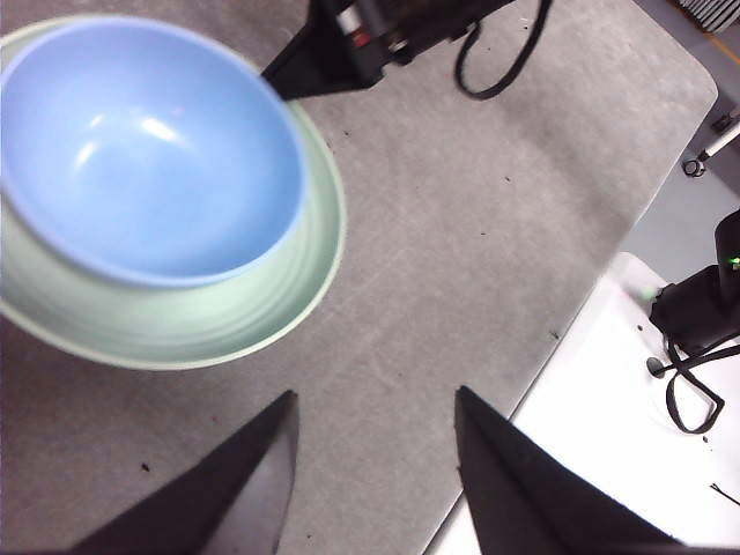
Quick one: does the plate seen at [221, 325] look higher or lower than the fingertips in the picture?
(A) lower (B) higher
B

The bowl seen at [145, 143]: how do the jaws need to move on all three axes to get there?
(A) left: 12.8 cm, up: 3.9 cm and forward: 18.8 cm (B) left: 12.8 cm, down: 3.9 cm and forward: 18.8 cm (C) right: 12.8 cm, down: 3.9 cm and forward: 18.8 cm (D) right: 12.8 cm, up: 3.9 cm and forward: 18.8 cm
A

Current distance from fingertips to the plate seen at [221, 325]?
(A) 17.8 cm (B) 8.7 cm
A

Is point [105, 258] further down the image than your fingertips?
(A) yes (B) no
B

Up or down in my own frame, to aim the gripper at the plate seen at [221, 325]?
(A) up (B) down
B

